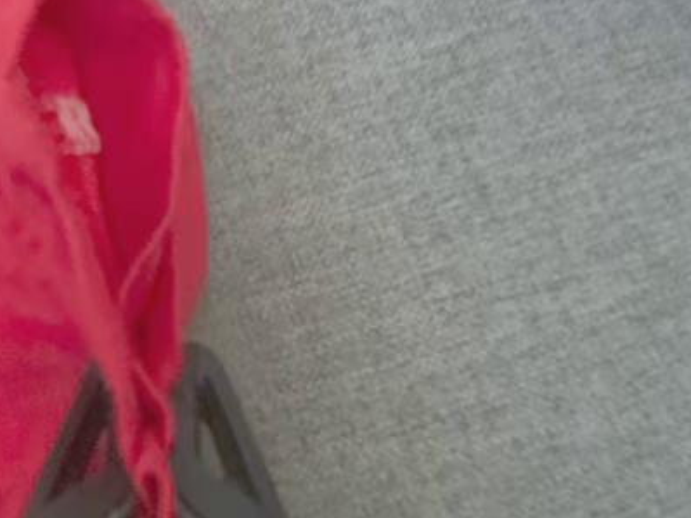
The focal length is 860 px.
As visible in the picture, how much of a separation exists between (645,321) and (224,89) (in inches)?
2.52

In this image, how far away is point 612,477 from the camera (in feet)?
0.367

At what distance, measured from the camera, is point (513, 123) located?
0.126m

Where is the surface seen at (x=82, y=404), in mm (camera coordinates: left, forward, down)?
(28, 88, 15)

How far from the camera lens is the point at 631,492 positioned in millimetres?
112

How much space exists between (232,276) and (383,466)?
32 millimetres

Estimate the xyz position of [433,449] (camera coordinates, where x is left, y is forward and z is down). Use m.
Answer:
(-0.011, 0.110, 0.024)

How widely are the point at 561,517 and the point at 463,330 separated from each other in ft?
0.086

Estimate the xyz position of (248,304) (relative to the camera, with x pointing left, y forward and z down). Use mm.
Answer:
(13, 113, 6)

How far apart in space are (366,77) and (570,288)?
40 mm

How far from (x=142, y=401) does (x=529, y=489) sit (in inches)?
2.00

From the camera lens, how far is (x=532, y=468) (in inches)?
4.37

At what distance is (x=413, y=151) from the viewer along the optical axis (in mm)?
123

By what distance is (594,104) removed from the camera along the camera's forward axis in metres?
0.128

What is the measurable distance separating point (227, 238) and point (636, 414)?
0.186ft

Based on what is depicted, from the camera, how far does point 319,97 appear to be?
0.124 meters

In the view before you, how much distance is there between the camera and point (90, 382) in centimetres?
9.1

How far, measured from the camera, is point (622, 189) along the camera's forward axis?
12.4 cm
